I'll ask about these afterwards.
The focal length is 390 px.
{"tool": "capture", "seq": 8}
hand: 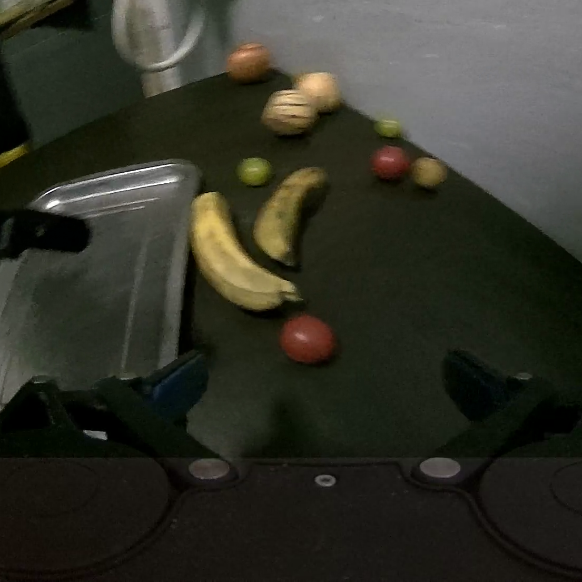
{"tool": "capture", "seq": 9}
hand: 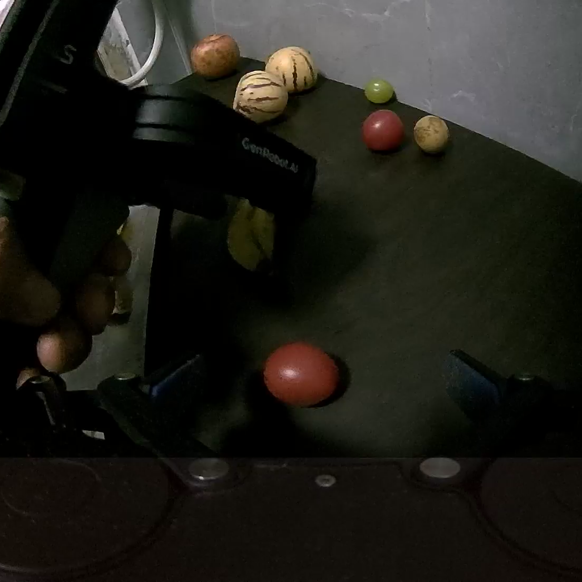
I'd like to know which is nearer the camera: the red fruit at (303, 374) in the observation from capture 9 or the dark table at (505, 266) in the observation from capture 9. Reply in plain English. I'd say the red fruit.
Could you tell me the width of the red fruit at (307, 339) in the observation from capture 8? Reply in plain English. About 3.4cm.
